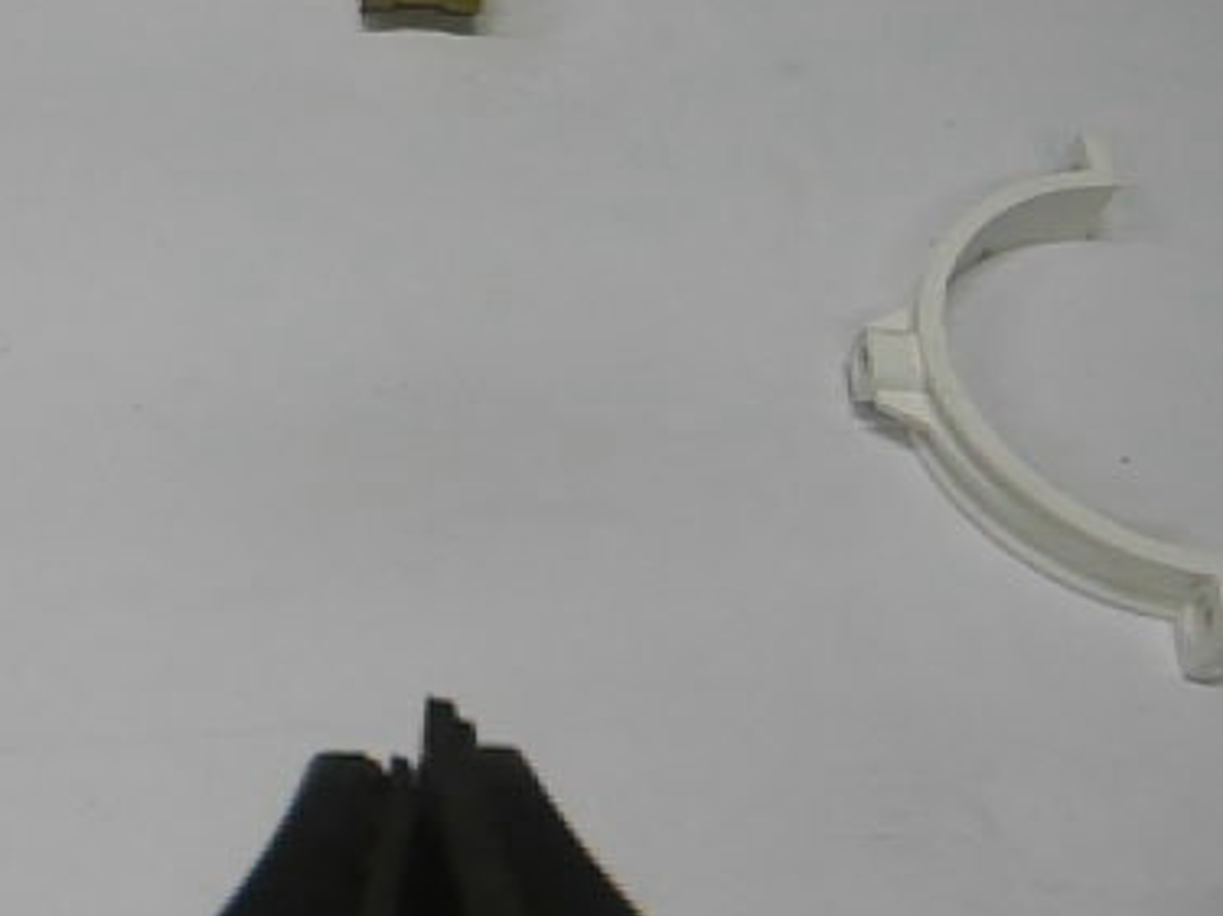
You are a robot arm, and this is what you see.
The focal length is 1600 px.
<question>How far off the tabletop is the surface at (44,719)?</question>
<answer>0.000 metres</answer>
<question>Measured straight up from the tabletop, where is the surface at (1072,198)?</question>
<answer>0.015 metres</answer>
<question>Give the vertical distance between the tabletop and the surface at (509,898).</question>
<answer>0.212 metres</answer>
